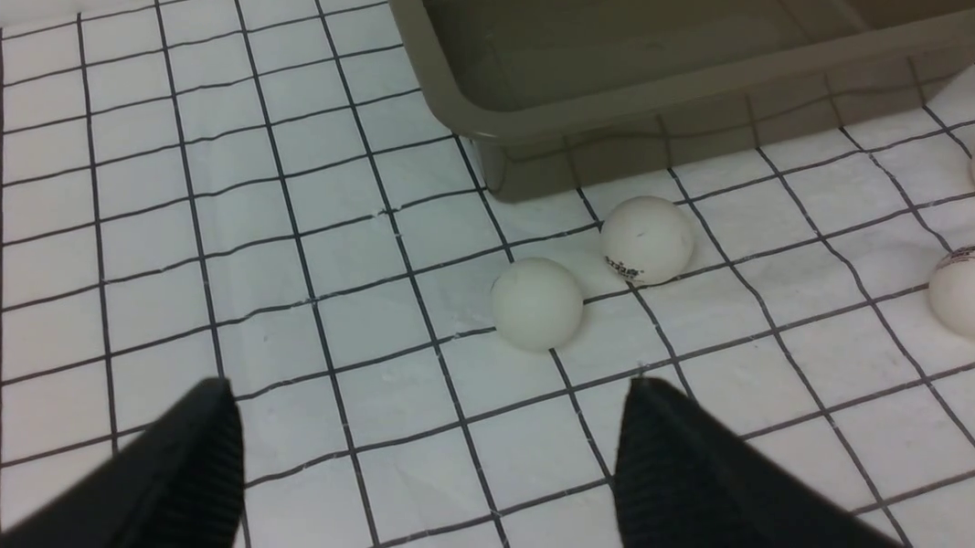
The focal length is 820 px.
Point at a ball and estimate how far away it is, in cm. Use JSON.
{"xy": [536, 295], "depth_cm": 34.7}
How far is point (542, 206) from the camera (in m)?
0.41
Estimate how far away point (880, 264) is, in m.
0.39
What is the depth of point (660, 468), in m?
0.10
